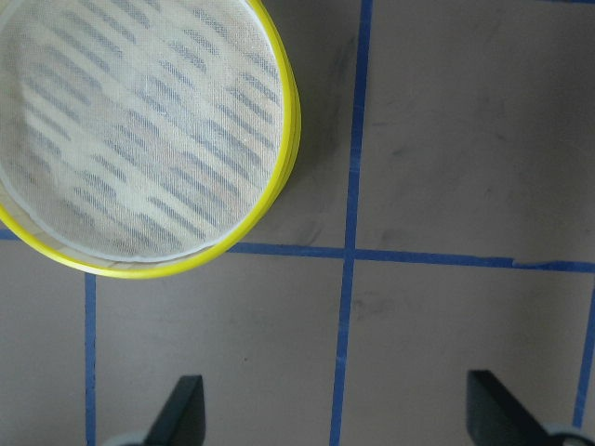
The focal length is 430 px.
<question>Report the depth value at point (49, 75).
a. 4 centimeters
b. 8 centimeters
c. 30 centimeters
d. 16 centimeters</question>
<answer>c.</answer>
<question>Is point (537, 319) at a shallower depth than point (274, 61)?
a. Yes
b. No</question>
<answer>b.</answer>
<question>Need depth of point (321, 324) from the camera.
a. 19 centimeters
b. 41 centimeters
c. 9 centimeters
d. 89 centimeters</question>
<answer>b.</answer>
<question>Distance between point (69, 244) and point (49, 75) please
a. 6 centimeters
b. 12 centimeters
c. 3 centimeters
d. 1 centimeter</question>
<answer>b.</answer>
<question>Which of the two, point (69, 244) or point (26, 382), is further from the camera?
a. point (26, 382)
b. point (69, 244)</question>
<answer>a.</answer>
